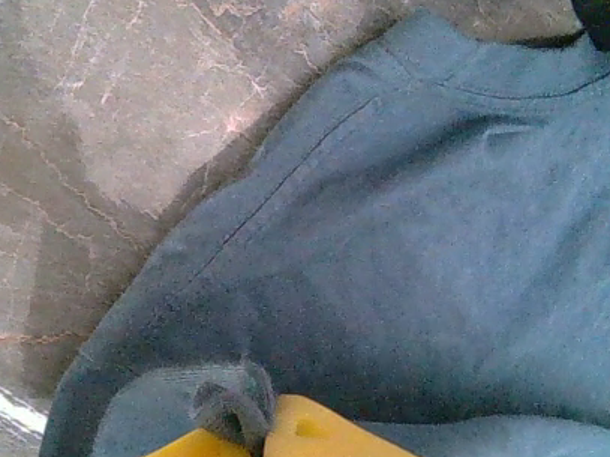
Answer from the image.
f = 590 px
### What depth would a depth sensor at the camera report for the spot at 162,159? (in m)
0.178 m.

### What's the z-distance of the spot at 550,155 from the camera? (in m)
0.273 m.

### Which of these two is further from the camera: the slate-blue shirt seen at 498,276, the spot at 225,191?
The slate-blue shirt seen at 498,276.

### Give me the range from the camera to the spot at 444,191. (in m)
0.249 m.

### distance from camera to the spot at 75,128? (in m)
0.162 m.

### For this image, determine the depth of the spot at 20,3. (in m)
0.146 m.

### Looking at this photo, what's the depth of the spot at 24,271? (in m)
0.167 m.

